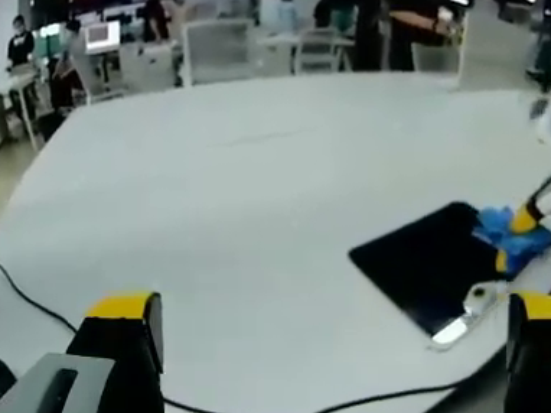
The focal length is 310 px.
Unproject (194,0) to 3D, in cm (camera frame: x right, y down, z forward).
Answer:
(-138.8, -302.1, 379.6)

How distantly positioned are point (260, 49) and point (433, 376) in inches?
122.17

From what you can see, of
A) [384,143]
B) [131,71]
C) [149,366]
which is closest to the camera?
[149,366]

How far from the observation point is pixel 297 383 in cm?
22.7

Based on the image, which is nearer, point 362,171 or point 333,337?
point 333,337

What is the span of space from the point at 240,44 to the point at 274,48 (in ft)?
4.171

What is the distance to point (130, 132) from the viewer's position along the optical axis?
717 mm

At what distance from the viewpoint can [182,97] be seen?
38.07 inches

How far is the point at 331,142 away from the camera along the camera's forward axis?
625 mm

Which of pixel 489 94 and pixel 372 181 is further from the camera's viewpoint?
pixel 489 94

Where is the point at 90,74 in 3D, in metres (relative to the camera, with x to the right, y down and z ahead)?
(-1.524, -0.947, 1.944)

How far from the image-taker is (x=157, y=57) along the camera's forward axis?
8.016 feet

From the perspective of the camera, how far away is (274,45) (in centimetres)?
282.0

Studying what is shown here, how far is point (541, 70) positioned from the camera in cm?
129.9

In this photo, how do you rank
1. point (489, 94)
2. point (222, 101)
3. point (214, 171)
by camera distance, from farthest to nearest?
point (489, 94) > point (222, 101) > point (214, 171)

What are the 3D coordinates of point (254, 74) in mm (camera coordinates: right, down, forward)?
(-158, -855, 1881)

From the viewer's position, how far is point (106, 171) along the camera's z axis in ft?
1.782

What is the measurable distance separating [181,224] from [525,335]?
1.315ft

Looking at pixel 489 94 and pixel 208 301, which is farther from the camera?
pixel 489 94

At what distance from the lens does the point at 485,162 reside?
52.5 cm

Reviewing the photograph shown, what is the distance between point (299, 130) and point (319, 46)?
285.0 cm

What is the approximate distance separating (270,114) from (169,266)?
1.780 ft

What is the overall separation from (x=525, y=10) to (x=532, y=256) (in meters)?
6.067
